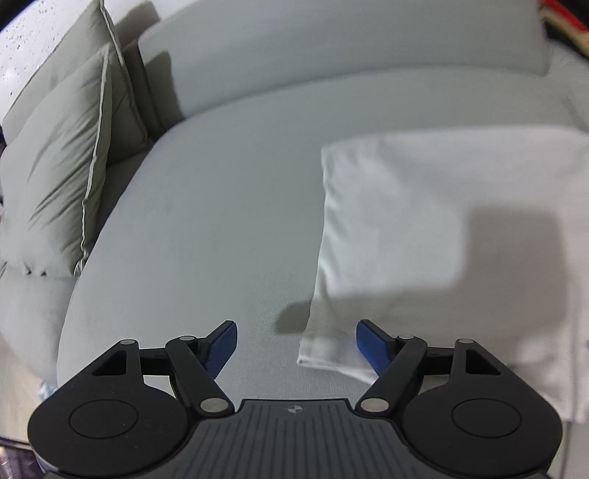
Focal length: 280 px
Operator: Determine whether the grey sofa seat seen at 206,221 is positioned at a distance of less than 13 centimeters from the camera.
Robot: No.
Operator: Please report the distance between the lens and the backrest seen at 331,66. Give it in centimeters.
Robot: 38.7 centimeters.
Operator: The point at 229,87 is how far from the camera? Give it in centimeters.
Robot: 45.4 centimeters.
